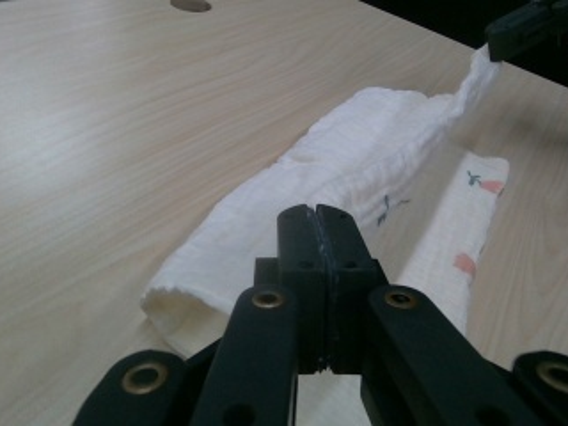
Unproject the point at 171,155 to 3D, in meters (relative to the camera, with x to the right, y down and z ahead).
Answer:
(-0.078, -0.040, 0.263)

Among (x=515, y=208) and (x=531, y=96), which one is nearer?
(x=515, y=208)

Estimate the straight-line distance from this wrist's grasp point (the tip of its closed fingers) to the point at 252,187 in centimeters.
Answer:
12.5

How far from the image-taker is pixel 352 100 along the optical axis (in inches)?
12.69

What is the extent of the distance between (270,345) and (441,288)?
0.191 metres

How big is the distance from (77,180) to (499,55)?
0.302 meters

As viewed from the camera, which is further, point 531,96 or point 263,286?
point 531,96

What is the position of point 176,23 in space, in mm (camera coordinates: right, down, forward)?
(-116, -205, 410)

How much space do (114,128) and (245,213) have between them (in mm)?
130

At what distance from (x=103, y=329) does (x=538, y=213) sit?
0.997ft

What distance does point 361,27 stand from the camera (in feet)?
1.661

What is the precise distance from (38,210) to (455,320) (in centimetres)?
23.9

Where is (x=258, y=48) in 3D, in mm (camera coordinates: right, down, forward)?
(-27, -172, 401)

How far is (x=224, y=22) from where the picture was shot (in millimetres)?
435

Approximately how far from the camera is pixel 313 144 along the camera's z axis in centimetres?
27.4

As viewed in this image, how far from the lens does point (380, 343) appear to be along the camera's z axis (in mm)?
65

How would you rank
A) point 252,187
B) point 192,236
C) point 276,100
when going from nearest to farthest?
point 192,236 → point 252,187 → point 276,100

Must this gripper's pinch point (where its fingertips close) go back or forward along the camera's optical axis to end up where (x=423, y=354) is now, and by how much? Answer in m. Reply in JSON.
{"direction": "back", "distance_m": 0.056}

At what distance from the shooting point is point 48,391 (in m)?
0.151

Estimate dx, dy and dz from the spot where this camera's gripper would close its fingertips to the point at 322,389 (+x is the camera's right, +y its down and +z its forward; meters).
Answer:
(0.009, 0.072, 0.059)

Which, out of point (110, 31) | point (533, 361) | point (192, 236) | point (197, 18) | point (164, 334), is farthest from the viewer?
point (197, 18)

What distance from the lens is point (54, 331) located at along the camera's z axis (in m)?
0.167

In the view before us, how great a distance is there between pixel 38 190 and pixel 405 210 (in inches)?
9.16

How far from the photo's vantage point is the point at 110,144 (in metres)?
0.259

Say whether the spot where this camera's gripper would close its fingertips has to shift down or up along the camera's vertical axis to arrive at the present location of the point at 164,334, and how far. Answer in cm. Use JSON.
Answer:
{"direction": "down", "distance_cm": 5.0}

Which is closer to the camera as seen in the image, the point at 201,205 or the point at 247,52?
the point at 201,205

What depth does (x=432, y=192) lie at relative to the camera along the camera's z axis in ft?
0.939
